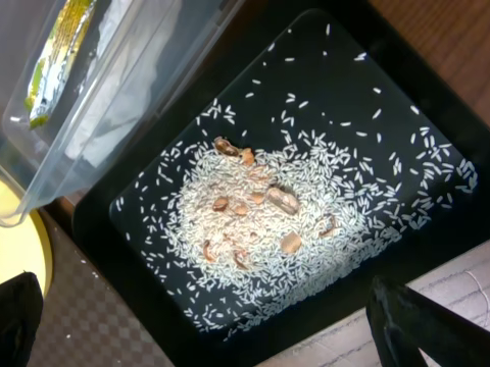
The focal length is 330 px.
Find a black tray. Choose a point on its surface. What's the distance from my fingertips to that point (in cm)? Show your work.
Where the fingertips would meet: at (199, 303), depth ≈ 9.5 cm
Black tray: at (464, 225), depth ≈ 20.7 cm
Forward = object depth - fingertip depth = 20.7 - 9.5 = 11.2 cm
Right of the fingertips ≈ 16.7 cm
Down from the fingertips ≈ -0.7 cm
Total distance = √(forward² + right² + down²) = √(11.2² + 16.7² + (-0.7)²) = 20.1 cm
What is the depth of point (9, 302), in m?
0.081
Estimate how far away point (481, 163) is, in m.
0.204
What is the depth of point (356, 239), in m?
0.240
